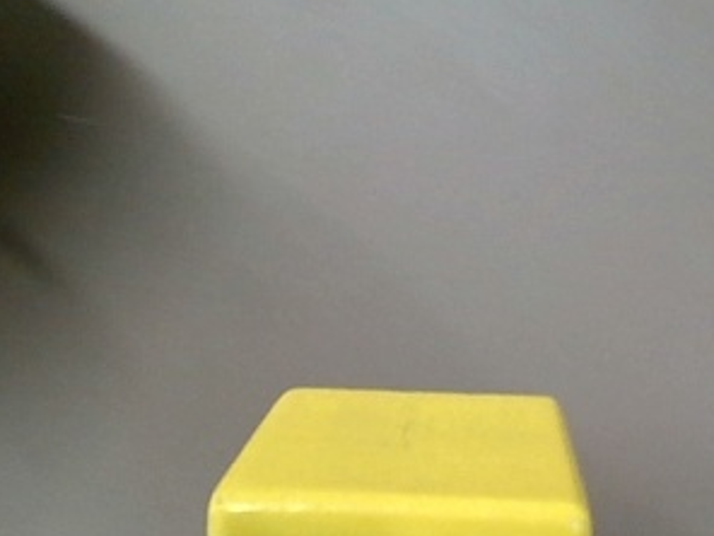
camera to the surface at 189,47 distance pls 0.398 m
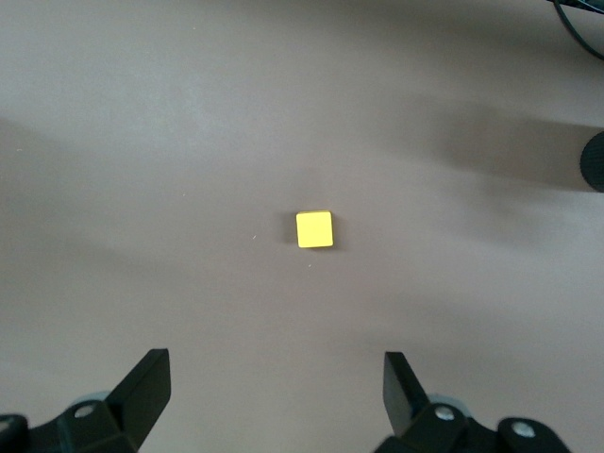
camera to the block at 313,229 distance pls 0.526 m
